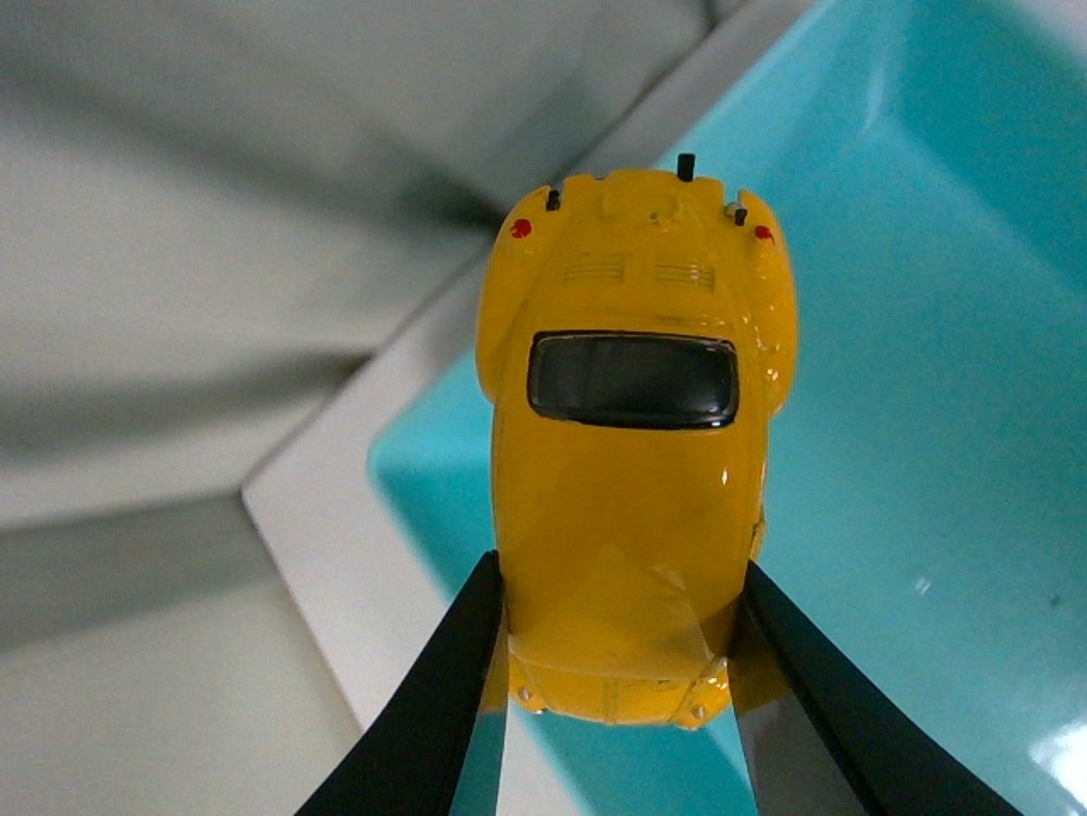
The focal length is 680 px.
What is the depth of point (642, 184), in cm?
9.4
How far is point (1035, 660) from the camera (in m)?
0.248
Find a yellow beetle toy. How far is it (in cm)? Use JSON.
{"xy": [629, 461], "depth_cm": 8.6}
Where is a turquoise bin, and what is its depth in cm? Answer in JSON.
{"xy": [918, 391], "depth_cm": 26.3}
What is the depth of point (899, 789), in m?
0.060
